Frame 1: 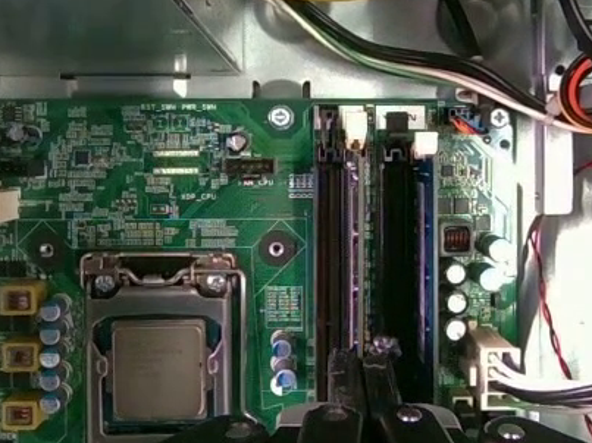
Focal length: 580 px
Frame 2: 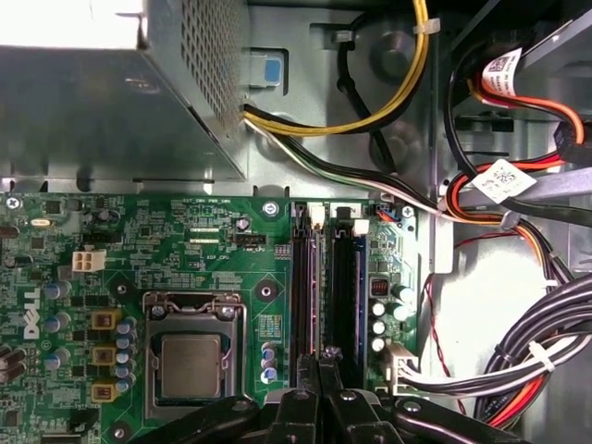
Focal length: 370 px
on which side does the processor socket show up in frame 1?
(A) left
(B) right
A
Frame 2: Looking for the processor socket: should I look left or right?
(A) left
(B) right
A
